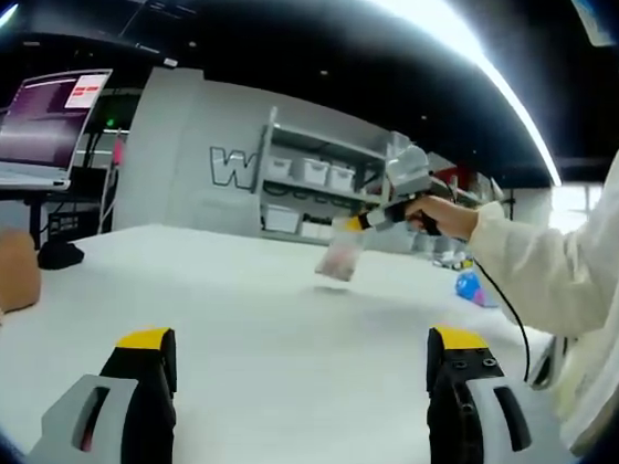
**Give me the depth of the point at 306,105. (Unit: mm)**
about 3191 millimetres

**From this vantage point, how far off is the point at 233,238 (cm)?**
about 104 centimetres

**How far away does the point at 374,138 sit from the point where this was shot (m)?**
about 3.69 metres

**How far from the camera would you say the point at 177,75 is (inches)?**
about 88 inches

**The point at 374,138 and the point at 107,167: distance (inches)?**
about 158 inches

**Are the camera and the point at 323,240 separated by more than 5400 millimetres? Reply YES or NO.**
NO

